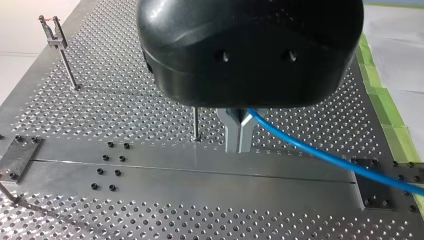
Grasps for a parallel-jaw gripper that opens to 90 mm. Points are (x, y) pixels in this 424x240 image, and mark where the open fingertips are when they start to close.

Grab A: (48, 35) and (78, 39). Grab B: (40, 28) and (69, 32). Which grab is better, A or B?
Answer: B

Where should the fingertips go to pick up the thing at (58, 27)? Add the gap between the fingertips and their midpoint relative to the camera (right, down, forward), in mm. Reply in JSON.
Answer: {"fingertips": [[32, 31], [74, 33]], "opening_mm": 80, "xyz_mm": [-304, -178, 576]}

